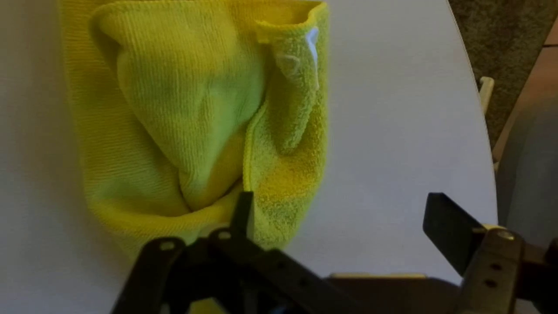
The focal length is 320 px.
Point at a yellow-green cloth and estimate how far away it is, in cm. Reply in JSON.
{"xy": [196, 79], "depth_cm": 16.5}
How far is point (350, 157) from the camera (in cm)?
26.5
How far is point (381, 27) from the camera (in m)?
0.235
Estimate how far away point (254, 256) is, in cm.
9.7
